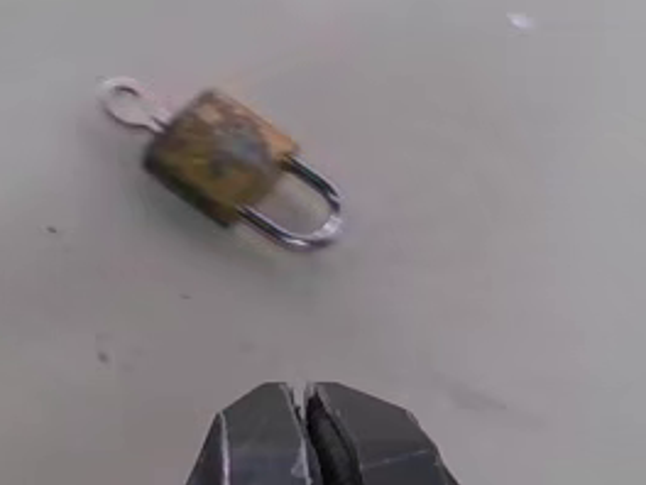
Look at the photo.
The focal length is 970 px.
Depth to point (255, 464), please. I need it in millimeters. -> Roughly 74 mm.
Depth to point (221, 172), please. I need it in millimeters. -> Roughly 196 mm.
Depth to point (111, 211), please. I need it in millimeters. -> Roughly 191 mm.
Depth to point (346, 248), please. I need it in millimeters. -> Roughly 200 mm.
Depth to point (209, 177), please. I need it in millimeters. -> Roughly 195 mm.
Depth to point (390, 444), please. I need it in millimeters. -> Roughly 76 mm.
